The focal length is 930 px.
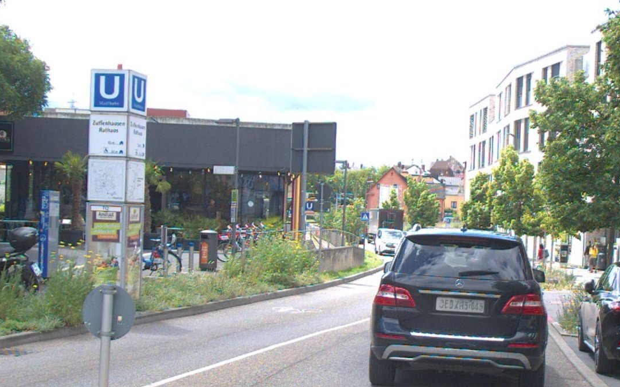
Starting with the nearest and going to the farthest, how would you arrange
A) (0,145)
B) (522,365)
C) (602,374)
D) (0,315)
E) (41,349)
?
1. (522,365)
2. (602,374)
3. (41,349)
4. (0,315)
5. (0,145)

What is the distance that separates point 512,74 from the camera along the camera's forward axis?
246ft

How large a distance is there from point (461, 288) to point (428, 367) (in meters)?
0.89

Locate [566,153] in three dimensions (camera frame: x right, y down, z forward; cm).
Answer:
(509, -77, 1833)

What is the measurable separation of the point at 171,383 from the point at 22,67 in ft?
74.3

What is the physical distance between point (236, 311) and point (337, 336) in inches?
172

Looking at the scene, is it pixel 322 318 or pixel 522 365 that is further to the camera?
pixel 322 318

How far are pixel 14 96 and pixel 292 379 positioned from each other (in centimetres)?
2189

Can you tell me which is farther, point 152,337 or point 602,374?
point 152,337

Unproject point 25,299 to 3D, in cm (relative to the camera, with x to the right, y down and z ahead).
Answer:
(-442, 158, 1484)

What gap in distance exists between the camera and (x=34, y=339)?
513 inches

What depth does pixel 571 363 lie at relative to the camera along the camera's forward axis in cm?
1305

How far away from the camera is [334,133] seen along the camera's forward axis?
110 feet

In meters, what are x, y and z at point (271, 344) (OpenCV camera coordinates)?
(-0.56, 2.08, 13.44)

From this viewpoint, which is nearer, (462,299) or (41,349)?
(462,299)

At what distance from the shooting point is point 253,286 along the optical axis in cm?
2172

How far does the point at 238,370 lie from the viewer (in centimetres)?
1089

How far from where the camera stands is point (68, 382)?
9947 mm

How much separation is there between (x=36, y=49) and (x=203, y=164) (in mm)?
6854

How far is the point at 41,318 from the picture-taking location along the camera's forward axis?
1378cm

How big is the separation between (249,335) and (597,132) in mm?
7740

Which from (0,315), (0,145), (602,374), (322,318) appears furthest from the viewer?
(0,145)

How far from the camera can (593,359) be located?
13.2 metres
